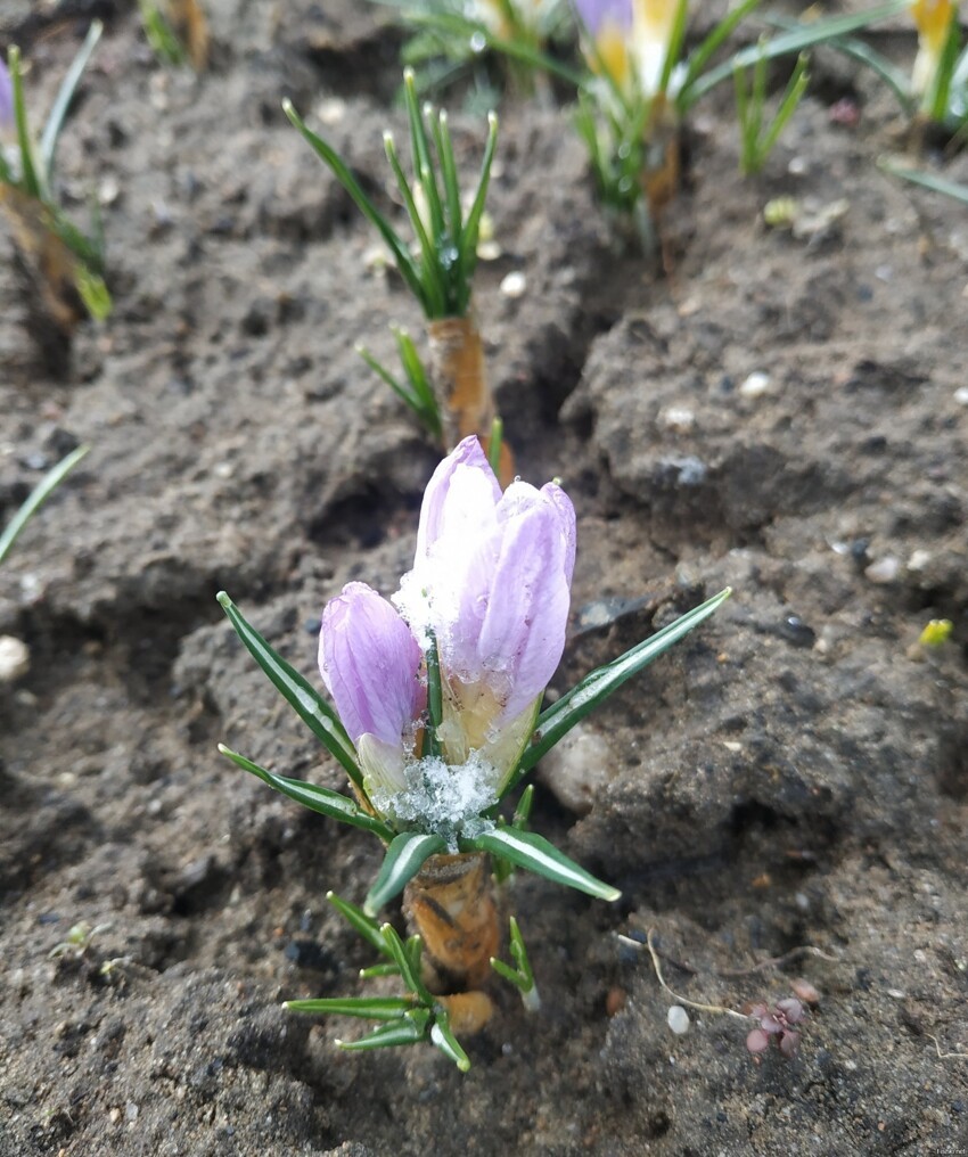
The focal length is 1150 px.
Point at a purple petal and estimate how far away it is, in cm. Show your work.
Location: (513, 598)
Endpoints: (497, 721), (542, 490)
Span in pixels = √((542 − 497)² + (721 − 490)²) = 235 px
Real span ≈ 2.7 cm
Distance = focal length × real span ÷ span in pixels = 1150 × 2.7 ÷ 235 = 13.2 cm
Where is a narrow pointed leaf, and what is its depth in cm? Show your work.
Location: (606, 683)
Endpoints: (505, 793), (729, 589)
Span in pixels = √((729 − 505)² + (793 − 589)²) = 303 px
Real span ≈ 3.8 cm
Distance = focal length × real span ÷ span in pixels = 1150 × 3.8 ÷ 303 = 14.4 cm
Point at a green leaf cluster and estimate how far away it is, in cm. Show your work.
Location: (434, 844)
Endpoints: (222, 753), (729, 593)
Span in pixels = √((729 − 222)² + (753 − 593)²) = 532 px
Real span ≈ 6.6 cm
Distance = focal length × real span ÷ span in pixels = 1150 × 6.6 ÷ 532 = 14.3 cm
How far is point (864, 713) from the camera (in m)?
0.17
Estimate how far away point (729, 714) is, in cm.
17.2
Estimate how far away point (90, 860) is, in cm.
18.3
